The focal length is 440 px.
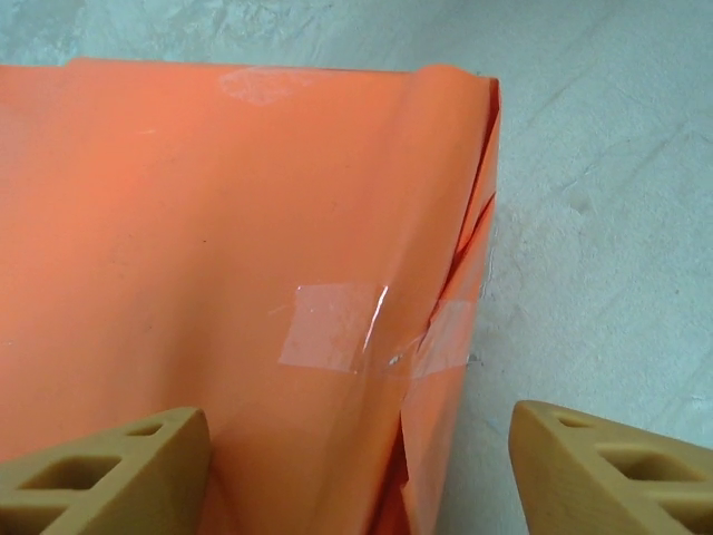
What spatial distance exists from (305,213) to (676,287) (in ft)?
0.411

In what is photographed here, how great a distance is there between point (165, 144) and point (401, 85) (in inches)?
2.79

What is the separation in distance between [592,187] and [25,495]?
0.180 m

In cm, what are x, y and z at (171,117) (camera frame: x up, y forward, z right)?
(4.5, 13.2, -5.5)

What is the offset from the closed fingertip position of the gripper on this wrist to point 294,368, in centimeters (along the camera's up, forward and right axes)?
(1.2, 0.0, -1.3)

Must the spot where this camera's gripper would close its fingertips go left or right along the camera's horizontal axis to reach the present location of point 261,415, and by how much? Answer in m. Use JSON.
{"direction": "left", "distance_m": 0.020}

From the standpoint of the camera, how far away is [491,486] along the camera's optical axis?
0.138 m

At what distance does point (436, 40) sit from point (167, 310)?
0.178 m

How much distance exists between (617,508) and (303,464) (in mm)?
54

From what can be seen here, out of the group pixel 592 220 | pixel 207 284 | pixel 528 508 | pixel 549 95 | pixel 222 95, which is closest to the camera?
pixel 528 508

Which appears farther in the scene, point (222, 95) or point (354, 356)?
point (222, 95)

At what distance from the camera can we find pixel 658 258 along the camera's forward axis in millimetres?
146

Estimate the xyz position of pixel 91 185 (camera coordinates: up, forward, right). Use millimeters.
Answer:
(24, 130, -79)

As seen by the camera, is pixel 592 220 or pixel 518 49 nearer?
pixel 592 220

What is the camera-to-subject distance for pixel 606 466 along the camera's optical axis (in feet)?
0.211

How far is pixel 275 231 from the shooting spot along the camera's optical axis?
4.21 inches

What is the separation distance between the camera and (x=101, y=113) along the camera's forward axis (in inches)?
5.58

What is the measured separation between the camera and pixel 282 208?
0.357ft

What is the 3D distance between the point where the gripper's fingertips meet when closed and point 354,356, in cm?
1.5

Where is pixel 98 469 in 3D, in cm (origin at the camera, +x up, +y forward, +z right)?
(-3.5, 7.3, -4.3)

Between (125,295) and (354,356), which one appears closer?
(354,356)

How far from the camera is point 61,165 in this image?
5.42 inches

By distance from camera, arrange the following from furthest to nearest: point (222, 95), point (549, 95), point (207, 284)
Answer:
point (549, 95) > point (222, 95) > point (207, 284)

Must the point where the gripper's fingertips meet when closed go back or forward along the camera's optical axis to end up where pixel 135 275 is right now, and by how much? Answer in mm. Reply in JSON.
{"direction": "forward", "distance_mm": 20}

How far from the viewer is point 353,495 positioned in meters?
0.085

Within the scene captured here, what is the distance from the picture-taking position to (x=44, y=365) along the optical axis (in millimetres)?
111

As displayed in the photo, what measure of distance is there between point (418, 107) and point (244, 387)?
0.254 ft
